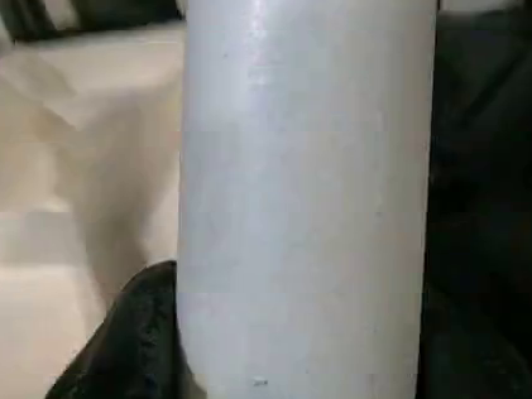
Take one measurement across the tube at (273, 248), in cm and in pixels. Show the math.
Real size ≈ 3.9 cm
Edge pixels: (180, 245), (422, 253)
Apparent size = sqrt((422 - 180)^2 + (253 - 245)^2) = 242 px
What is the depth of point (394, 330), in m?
0.075
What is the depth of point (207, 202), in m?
0.076
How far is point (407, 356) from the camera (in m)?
0.077
